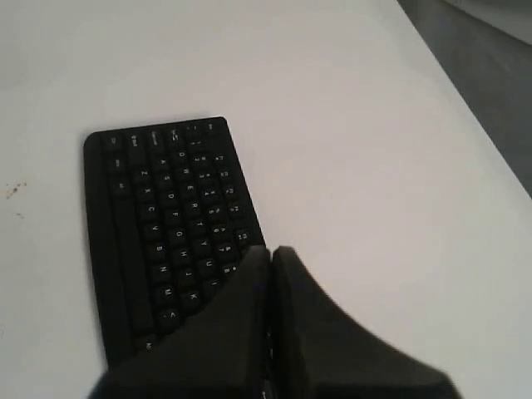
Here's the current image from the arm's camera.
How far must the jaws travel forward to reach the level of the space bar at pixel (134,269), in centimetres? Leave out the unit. 19.5
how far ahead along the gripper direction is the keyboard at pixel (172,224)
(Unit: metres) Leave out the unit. 0.230
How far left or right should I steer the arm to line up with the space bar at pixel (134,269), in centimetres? left by 10.8
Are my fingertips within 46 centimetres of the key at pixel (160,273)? Yes
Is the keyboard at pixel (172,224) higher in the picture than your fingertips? Yes
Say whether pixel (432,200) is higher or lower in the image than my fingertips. Higher
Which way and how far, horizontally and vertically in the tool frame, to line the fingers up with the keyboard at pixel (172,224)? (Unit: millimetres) left by 82; down by 88
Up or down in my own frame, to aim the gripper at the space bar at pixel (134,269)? down
